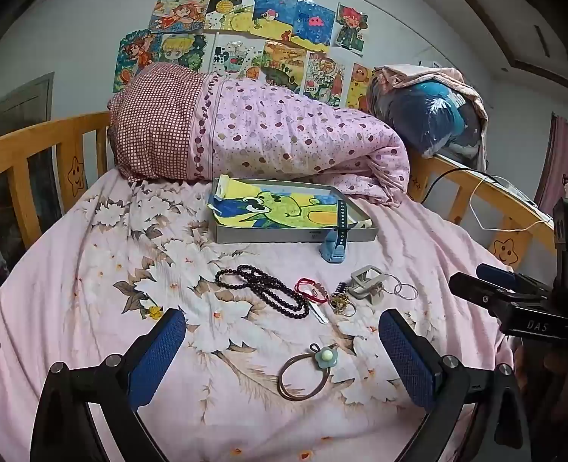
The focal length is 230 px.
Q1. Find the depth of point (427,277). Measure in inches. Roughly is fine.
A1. 15 inches

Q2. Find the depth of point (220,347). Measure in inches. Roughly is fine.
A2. 8 inches

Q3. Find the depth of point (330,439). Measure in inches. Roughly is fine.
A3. 5 inches

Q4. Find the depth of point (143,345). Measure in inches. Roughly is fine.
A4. 3 inches

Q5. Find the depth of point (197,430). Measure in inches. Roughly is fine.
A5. 5 inches

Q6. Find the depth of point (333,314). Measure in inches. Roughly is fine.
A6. 11 inches

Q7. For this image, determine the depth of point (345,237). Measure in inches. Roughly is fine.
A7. 15 inches

